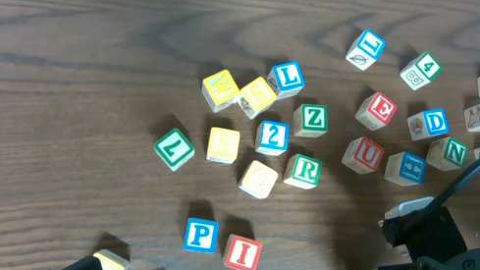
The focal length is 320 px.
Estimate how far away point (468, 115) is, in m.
0.423
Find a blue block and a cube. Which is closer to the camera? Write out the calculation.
Blue block: at (202, 228), depth ≈ 31.1 cm
Cube: at (311, 113), depth ≈ 35.2 cm
Depths: 31.1 < 35.2
Closer to the camera: blue block
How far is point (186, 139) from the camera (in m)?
0.322
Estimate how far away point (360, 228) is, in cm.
37.5
